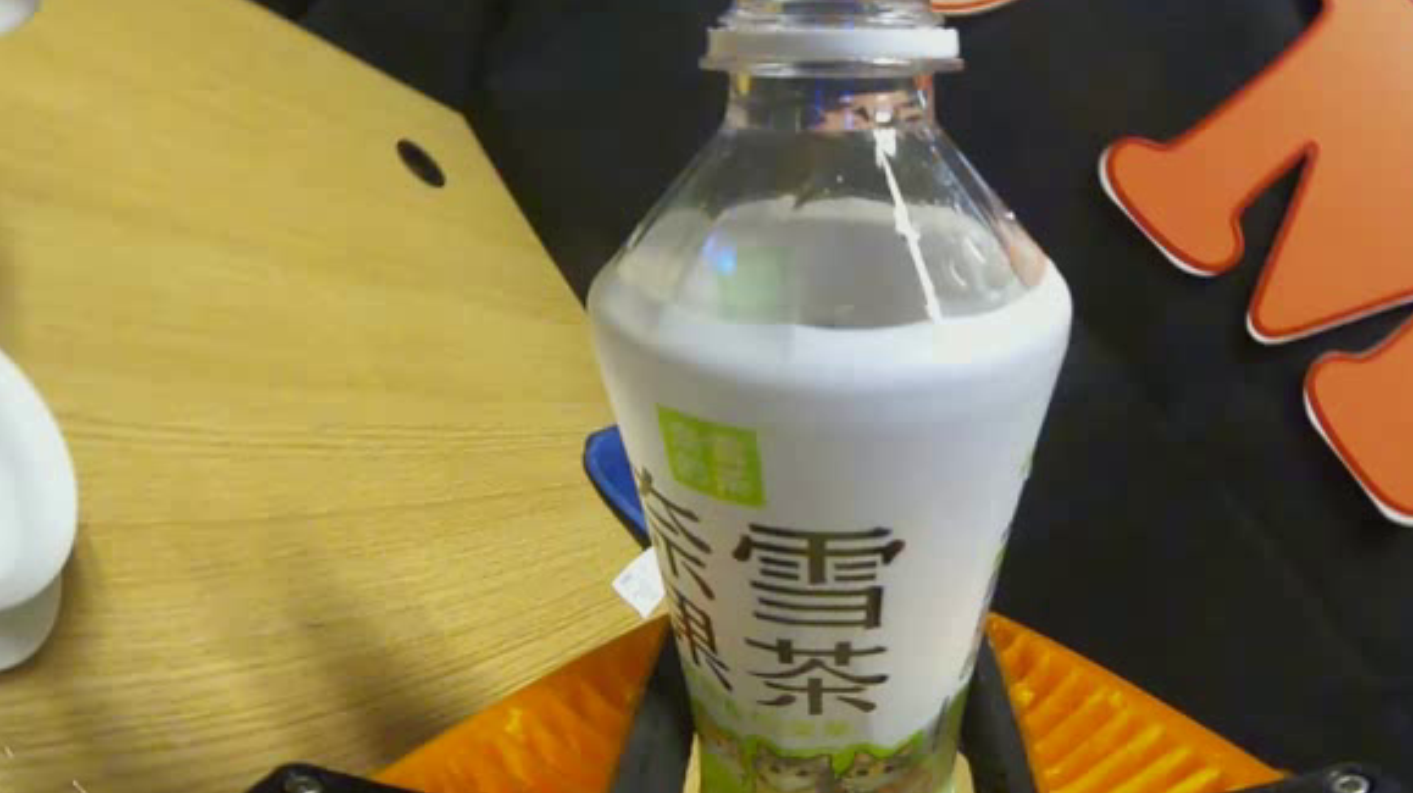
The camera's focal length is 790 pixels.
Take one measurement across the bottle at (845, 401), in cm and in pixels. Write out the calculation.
Physical size ≈ 5.2 cm
Edge pixels: (627, 452), (1062, 352)
Size in pixels = √((1062 − 627)² + (452 − 352)²) = 446 px
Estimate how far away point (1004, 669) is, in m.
0.121
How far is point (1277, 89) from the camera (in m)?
0.471
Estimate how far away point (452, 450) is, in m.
0.388
